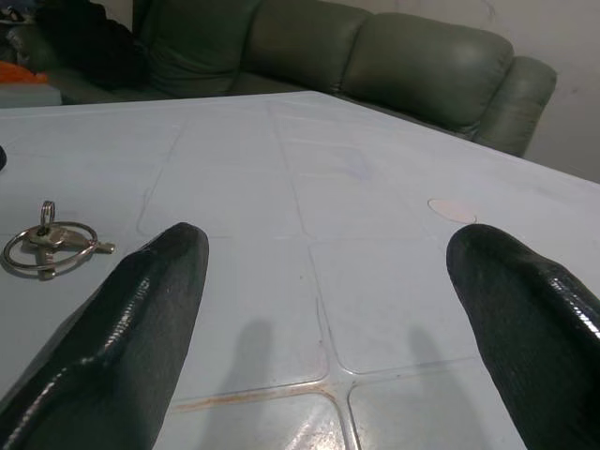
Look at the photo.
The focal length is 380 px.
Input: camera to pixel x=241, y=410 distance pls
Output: 145 mm.
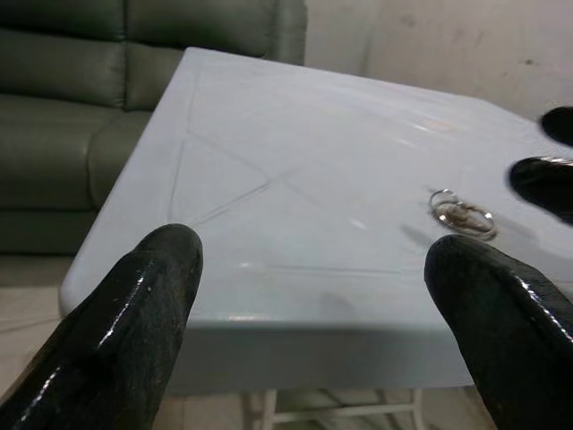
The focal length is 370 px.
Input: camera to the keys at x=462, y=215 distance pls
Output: 269 mm.
